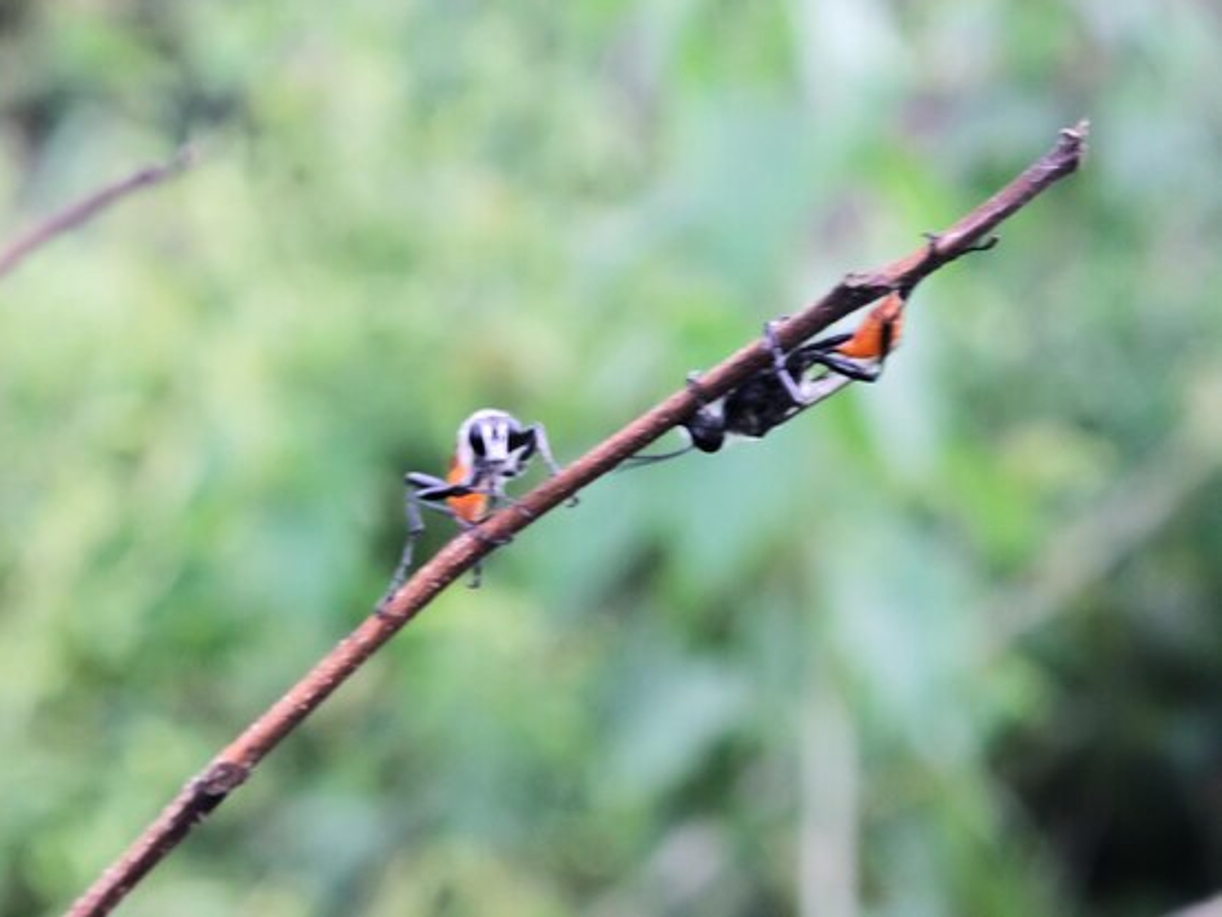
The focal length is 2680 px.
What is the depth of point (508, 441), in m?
0.16
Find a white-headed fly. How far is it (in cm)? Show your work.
Position in the image: (472, 479)
Opposite edges: (377, 610), (525, 424)
Apparent size = √((525 - 377)² + (610 - 424)²) = 238 px
True size ≈ 1.4 cm
Depth = focal length × true size / apparent size = 2680 × 1.4 / 238 = 15.8 cm
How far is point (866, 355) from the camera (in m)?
0.14
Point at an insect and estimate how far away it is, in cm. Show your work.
Position in the image: (793, 382)
Opposite edges: (627, 466), (902, 320)
Apparent size = √((902 - 627)² + (466 - 320)²) = 311 px
True size ≈ 1.7 cm
Depth = focal length × true size / apparent size = 2680 × 1.7 / 311 = 14.6 cm
